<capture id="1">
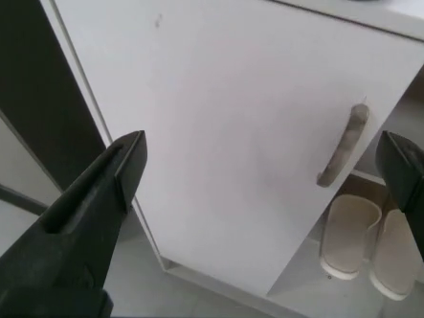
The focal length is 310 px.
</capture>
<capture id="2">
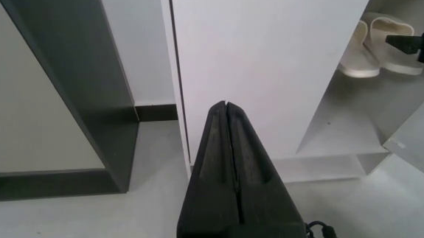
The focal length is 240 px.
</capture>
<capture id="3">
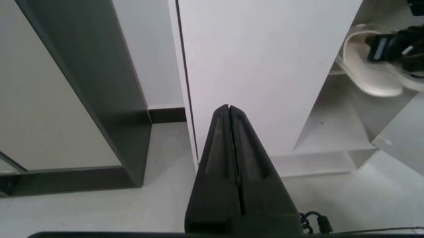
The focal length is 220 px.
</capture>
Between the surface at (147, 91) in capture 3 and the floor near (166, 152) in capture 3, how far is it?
22.1 centimetres

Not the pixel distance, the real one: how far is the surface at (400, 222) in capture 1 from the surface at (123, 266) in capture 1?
69.3 centimetres

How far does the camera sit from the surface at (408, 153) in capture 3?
52.6 centimetres

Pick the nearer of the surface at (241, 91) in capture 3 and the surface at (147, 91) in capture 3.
the surface at (241, 91) in capture 3

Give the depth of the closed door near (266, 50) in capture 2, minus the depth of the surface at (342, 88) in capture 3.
-33.0 centimetres

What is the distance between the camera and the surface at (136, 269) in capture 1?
87.1 centimetres

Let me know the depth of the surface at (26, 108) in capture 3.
40.1 centimetres

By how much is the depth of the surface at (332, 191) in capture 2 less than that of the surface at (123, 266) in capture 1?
19.1 centimetres

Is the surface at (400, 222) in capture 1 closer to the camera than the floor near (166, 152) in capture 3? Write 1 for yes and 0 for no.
1

